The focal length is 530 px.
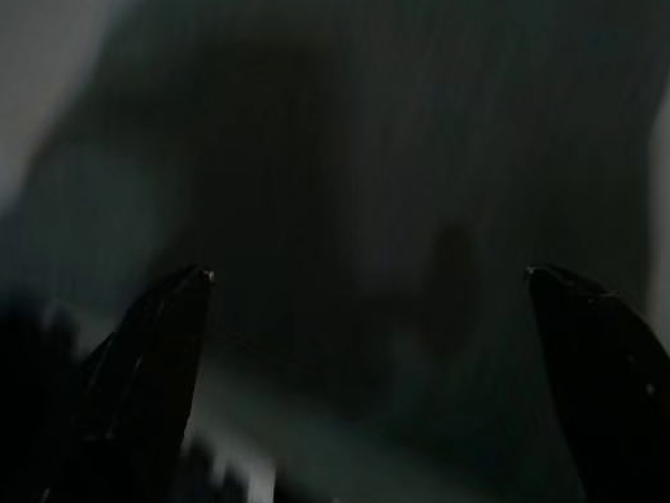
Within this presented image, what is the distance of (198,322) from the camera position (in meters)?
0.103

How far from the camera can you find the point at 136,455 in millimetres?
73

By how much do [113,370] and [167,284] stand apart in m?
0.026

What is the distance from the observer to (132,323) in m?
0.086

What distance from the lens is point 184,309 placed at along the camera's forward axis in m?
0.094

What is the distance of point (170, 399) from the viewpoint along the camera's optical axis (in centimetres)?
8.4

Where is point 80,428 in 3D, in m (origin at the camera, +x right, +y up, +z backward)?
(-0.032, -0.022, -0.066)

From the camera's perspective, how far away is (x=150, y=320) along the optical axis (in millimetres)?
84

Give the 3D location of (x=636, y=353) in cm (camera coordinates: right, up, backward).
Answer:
(4.4, -1.5, -7.7)

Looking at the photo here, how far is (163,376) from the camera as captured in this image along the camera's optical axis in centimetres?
8.2

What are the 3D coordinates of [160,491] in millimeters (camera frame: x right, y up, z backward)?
(-26, -36, -80)

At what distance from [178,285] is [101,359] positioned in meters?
0.021

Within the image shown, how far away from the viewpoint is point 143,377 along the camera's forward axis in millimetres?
75

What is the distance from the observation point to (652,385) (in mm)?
72
